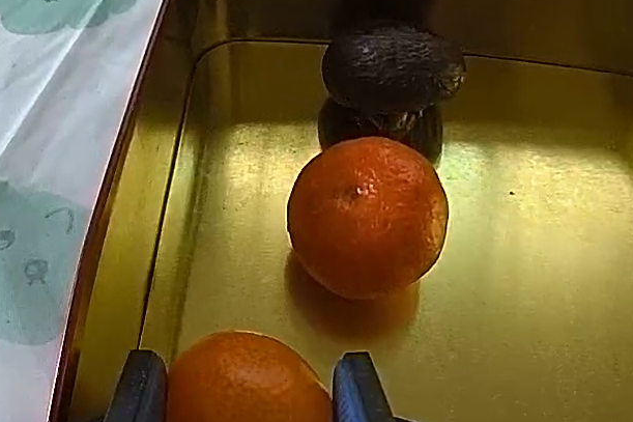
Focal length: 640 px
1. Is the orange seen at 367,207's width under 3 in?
Yes.
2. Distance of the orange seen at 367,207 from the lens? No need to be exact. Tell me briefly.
It's about 5 in away.
